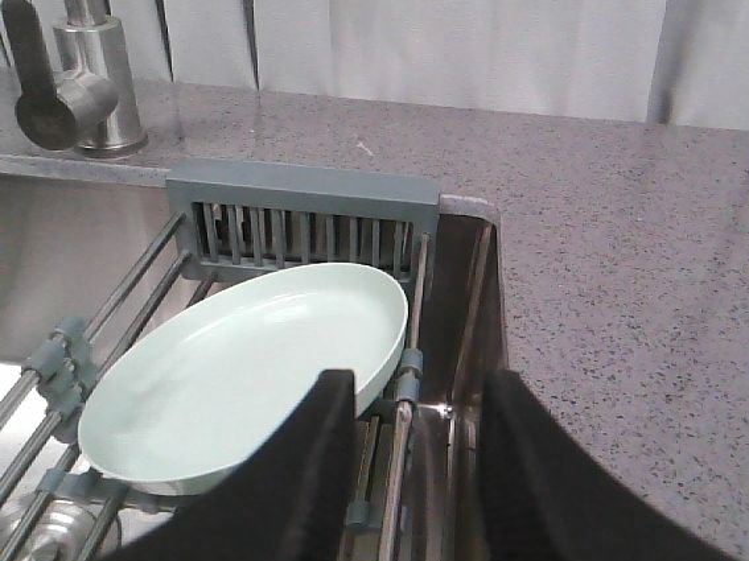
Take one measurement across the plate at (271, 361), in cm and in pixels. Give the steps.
True span ≈ 17.9 cm
Edges: (84, 455), (404, 296)
Apparent span = √((404 − 84)² + (455 − 296)²) = 357 px
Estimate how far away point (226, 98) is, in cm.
61.0
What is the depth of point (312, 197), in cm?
46.7
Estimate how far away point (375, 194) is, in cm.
46.8
